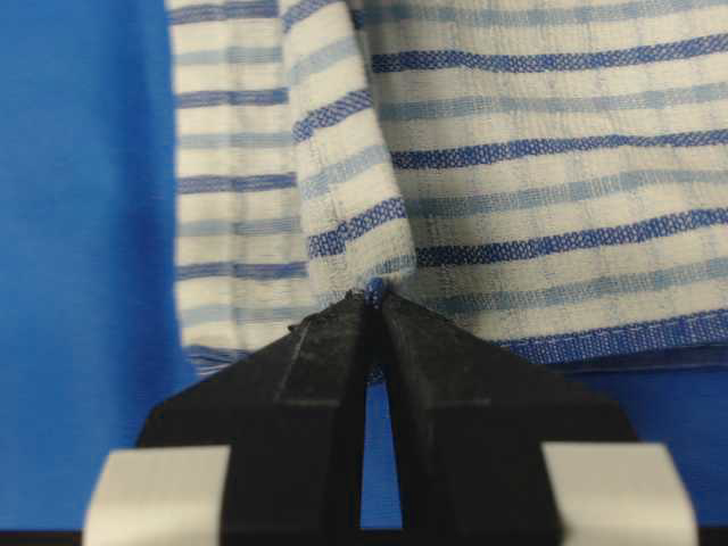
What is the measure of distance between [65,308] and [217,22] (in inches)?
3.41

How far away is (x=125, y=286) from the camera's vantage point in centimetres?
19.0

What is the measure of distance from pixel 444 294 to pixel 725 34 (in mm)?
103

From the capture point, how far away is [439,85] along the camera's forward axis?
0.191 metres

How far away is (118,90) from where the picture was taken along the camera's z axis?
7.95 inches

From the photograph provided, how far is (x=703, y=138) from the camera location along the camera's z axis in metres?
0.190

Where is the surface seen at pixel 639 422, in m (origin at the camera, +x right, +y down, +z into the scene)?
(0.068, 0.034, 0.178)

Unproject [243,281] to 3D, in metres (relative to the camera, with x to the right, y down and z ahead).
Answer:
(-0.028, 0.000, 0.179)

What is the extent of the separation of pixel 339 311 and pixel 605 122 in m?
0.098

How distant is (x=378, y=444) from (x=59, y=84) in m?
0.131

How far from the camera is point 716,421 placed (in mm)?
176

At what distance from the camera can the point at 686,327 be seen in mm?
175

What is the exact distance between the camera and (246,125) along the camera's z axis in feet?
0.627

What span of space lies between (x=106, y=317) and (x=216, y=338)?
0.101 ft

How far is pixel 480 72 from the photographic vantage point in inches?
7.60

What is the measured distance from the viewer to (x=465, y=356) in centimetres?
10.4

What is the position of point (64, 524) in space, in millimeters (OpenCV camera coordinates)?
(-71, 59, 178)

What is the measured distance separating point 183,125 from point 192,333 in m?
0.056
